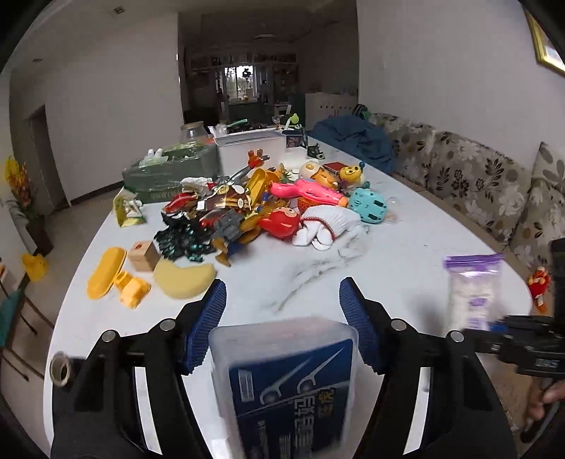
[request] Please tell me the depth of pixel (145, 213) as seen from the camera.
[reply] 0.4m
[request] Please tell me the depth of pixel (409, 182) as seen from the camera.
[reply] 1.4m
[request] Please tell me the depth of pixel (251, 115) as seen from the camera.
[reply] 4.4m
